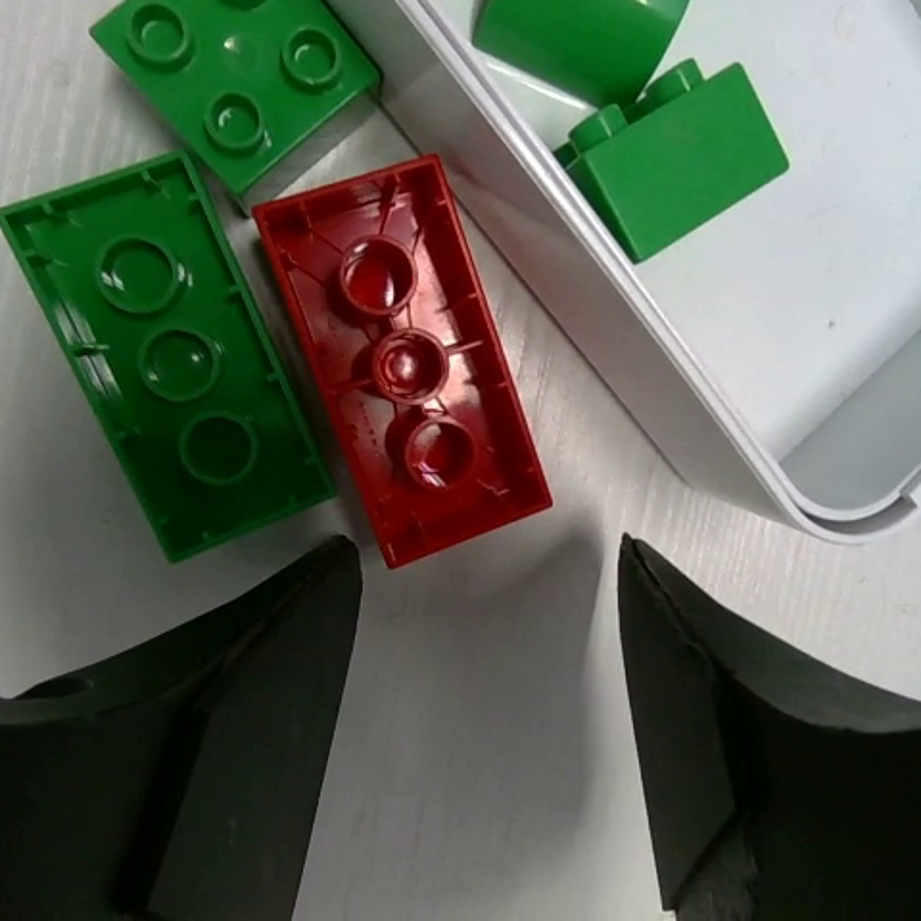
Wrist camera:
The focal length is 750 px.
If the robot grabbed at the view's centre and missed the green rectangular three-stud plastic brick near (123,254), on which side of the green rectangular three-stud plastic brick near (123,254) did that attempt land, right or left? right
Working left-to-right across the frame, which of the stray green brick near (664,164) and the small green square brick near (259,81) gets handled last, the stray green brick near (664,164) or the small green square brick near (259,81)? the stray green brick
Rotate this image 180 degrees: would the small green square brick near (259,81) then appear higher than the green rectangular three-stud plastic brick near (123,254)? no
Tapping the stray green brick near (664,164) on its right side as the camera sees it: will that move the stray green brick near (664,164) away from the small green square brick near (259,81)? no
